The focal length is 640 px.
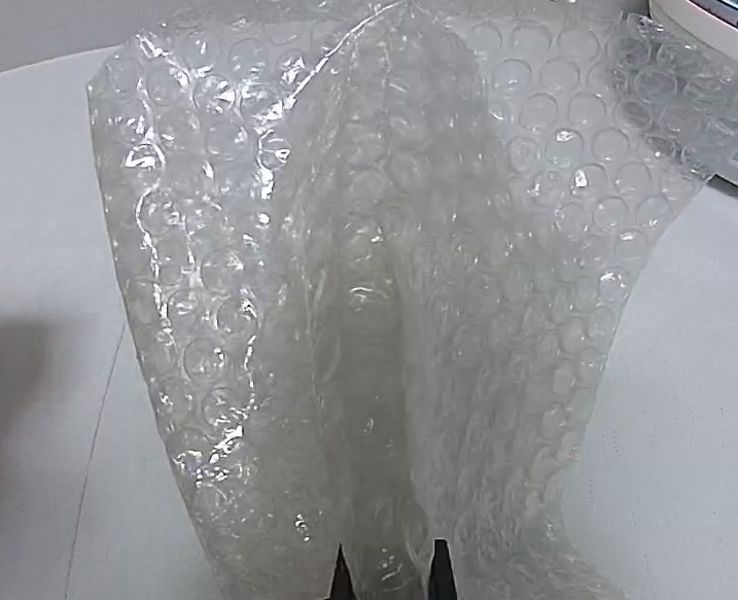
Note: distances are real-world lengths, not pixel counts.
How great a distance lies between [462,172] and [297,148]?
0.038m

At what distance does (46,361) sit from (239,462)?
214mm

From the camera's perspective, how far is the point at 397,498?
0.115m

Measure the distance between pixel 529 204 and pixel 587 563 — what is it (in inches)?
6.16

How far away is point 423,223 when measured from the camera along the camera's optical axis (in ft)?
0.412

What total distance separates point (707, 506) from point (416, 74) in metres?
0.208

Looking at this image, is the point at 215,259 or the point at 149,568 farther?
the point at 149,568

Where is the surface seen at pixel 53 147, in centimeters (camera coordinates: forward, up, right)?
(39.5, 11.3, -21.8)

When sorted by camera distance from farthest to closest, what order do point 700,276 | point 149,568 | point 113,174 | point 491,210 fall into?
1. point 700,276
2. point 149,568
3. point 113,174
4. point 491,210

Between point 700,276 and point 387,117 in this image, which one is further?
point 700,276

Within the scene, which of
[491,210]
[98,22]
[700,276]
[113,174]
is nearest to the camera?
[491,210]

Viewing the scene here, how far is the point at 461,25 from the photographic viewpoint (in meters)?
0.138

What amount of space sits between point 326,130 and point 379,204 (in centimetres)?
2.5

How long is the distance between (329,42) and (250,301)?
0.213 feet

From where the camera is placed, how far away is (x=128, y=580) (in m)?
0.227

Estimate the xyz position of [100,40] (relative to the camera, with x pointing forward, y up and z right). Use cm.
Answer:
(45.8, 22.0, -21.8)

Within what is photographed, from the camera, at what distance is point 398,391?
4.68 inches

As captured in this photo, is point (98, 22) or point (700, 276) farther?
point (98, 22)

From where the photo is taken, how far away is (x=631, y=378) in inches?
10.40

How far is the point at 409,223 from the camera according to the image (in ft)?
0.413

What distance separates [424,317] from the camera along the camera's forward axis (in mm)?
121

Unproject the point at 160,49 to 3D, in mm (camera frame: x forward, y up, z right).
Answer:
(149, 66, -53)

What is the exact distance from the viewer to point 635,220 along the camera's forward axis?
0.143m
